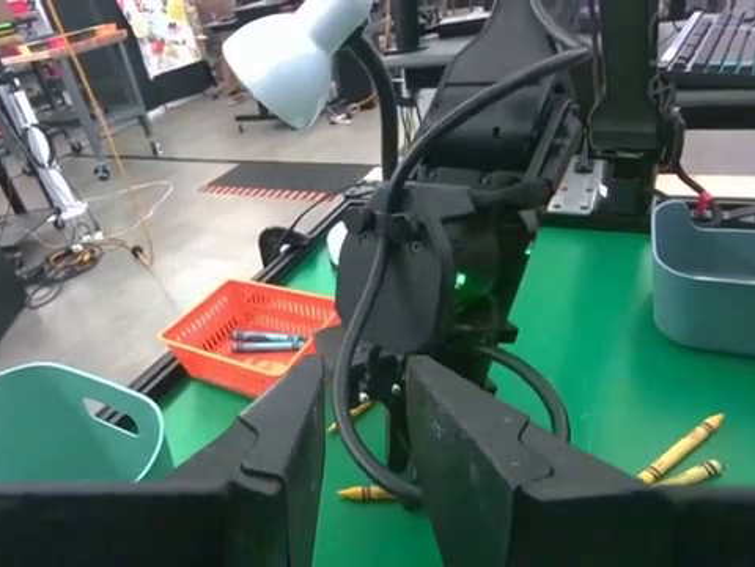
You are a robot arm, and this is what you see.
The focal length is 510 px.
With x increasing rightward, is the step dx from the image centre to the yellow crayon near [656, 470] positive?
Yes
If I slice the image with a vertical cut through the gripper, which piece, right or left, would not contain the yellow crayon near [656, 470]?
Left
